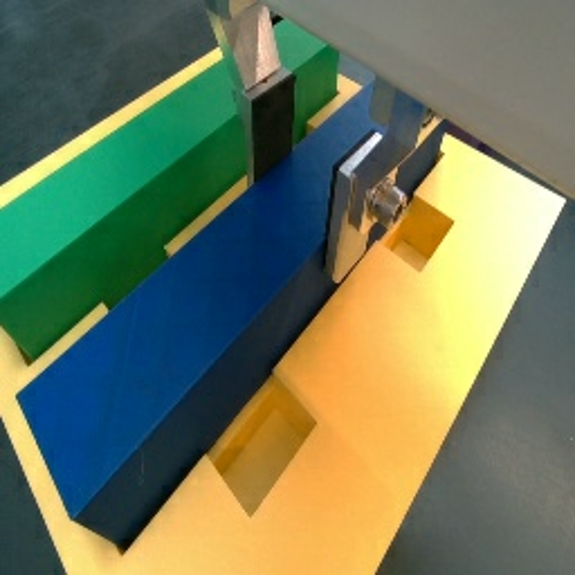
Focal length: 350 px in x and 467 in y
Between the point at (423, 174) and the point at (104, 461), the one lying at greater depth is the point at (423, 174).
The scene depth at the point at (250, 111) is 125 mm.
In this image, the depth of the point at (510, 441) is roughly 170 mm.
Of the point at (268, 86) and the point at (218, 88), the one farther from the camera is the point at (218, 88).
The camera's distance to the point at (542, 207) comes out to 169 mm.
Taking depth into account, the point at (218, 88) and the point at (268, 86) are 63 mm apart.
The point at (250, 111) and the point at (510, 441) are 167 mm apart.
